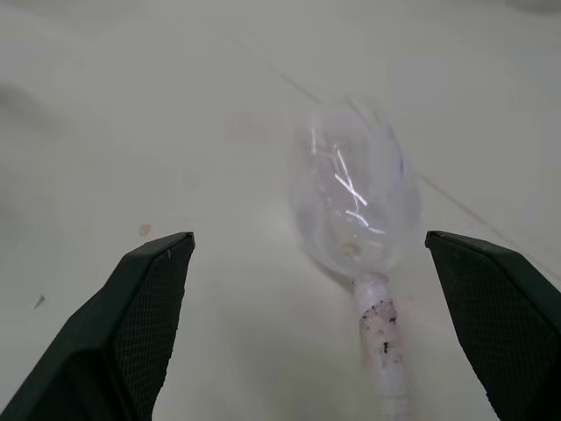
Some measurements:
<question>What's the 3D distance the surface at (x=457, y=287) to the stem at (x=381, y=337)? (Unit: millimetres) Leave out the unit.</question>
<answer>59</answer>
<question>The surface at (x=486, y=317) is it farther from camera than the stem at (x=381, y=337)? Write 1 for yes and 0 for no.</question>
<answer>0</answer>
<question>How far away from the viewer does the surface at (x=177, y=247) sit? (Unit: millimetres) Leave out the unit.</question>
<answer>88</answer>
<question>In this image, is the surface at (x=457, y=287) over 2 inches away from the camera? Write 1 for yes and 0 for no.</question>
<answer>1</answer>
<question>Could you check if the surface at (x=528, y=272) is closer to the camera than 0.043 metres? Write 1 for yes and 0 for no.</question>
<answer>0</answer>
